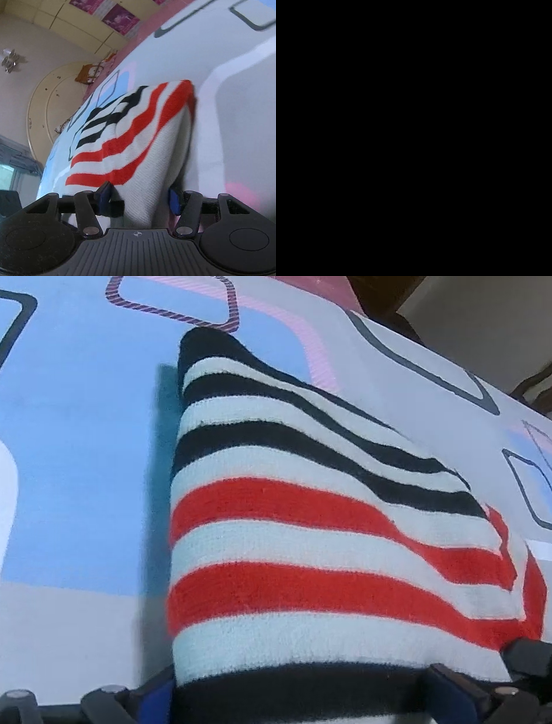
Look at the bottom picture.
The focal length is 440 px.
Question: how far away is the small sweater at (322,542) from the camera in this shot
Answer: ~14.8 centimetres

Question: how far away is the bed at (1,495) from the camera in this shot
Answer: ~14.3 centimetres

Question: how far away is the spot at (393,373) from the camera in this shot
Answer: ~40.1 centimetres

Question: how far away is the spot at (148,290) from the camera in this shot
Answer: ~29.1 centimetres

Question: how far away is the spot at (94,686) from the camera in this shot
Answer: ~12.0 centimetres

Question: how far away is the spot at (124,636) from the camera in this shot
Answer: ~13.5 centimetres

